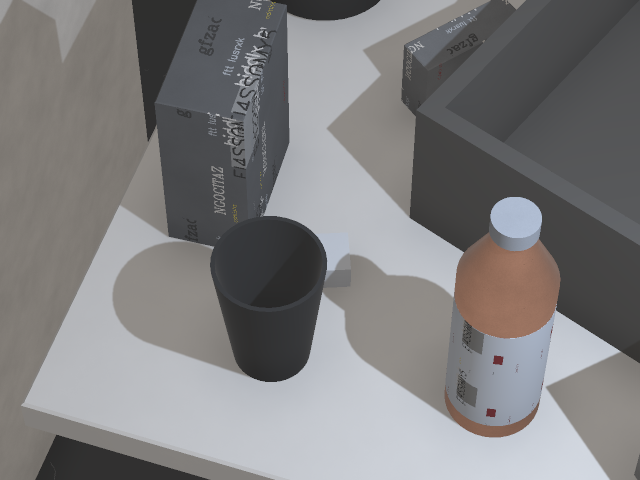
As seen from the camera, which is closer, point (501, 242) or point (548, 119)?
point (501, 242)

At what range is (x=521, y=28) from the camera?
1.345 meters

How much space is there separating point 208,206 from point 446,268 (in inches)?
6.75

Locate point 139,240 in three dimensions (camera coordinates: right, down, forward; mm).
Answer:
(-127, 0, 1389)

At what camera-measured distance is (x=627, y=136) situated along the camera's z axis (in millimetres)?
1440

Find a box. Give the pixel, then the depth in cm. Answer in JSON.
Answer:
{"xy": [223, 117], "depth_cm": 126.4}

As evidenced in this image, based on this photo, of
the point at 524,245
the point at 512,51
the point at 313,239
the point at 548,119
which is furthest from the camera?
the point at 548,119

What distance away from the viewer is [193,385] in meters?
1.320

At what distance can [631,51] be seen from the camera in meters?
1.488

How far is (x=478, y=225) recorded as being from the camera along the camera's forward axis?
134.8cm

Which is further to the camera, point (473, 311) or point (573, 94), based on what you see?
point (573, 94)

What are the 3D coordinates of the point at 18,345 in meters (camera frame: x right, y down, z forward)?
(-0.280, 0.098, 1.841)

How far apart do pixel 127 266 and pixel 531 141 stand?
30.7 cm

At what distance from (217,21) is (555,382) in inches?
12.95

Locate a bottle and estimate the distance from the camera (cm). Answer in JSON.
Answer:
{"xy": [501, 323], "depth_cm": 118.7}

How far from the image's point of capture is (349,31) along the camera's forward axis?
1.503 metres

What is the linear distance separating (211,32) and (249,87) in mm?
54

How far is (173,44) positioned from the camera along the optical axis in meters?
2.343

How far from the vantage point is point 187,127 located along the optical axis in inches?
50.49
